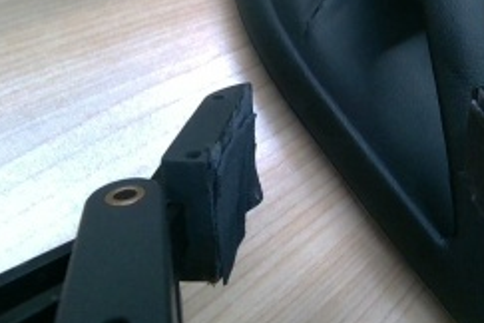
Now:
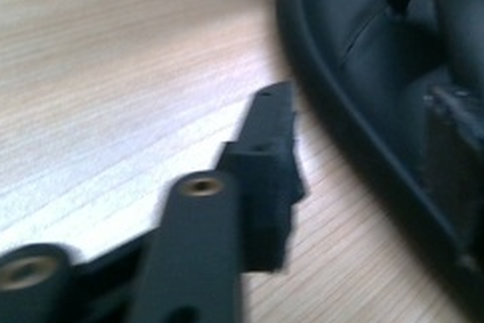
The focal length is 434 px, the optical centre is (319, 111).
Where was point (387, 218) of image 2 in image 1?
[355, 204]
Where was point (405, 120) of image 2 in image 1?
[376, 95]
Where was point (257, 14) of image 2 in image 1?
out of view
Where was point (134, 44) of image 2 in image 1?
[59, 6]
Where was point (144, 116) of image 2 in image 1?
[70, 91]
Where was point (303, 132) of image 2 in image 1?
[261, 109]
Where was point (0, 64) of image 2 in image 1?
out of view
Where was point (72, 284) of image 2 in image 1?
on the gripper
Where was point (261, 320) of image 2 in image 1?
out of view
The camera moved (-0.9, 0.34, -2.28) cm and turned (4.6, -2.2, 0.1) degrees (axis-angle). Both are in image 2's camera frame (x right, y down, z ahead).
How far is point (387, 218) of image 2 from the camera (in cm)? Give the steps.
Same point in image 1: (355, 204)
Lens distortion: small
Corrected for the turn = (355, 204) rotated by (-4.6, 2.2, -0.1) degrees = (373, 242)
Parallax in y = 242 − 218 = 24 px
Pixels from centre = 242 − 111 = 131 px
Depth = (focal length × move down − pixels from centre × move ahead) ÷ parallax = (434 × 0.34 − 131 × (-2.28)) ÷ 24 = (147.56 − (-298.68)) ÷ 24 = 446.24 ÷ 24 = 18.6 cm
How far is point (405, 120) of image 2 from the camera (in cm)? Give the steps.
Same point in image 1: (376, 95)
Lens distortion: small
Corrected for the turn = (376, 95) rotated by (-4.6, 2.2, -0.1) degrees = (393, 130)
Parallax in x = 393 − 405 = -12 px
Pixels from centre = 393 − 319 = 74 px
Depth = (focal length × move right − pixels from centre × move ahead) ÷ parallax = (434 × (-0.9) − 74 × (-2.28)) ÷ (-12) = (-390.6 − (-168.72)) ÷ (-12) = -221.88 ÷ (-12) = 18.5 cm
